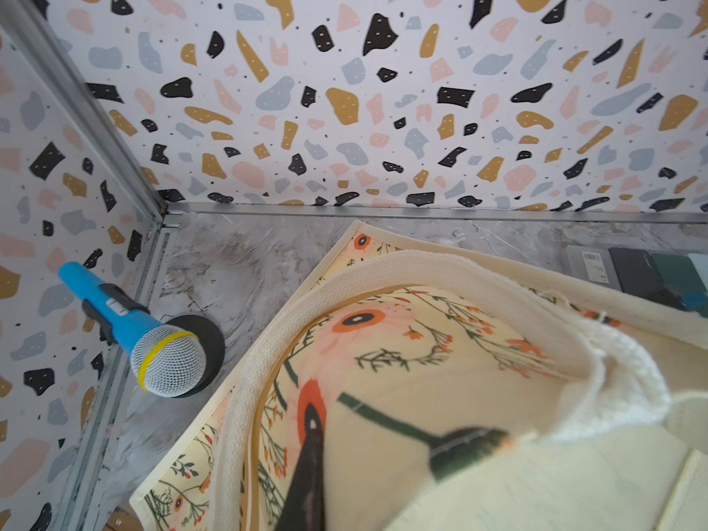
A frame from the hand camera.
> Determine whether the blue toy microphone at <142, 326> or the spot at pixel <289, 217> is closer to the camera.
blue toy microphone at <142, 326>
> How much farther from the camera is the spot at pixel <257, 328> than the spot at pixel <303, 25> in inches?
4
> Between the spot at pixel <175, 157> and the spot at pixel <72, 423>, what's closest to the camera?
spot at pixel <72, 423>
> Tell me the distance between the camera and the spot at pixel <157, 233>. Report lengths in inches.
21
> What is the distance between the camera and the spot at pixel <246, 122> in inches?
18
